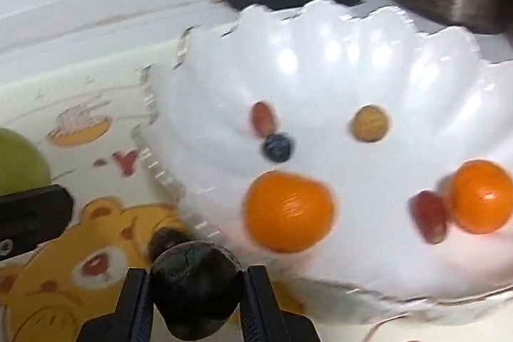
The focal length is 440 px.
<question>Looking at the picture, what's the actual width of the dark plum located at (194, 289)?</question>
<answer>About 0.025 m.</answer>
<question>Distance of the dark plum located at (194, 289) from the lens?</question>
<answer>About 0.114 m.</answer>
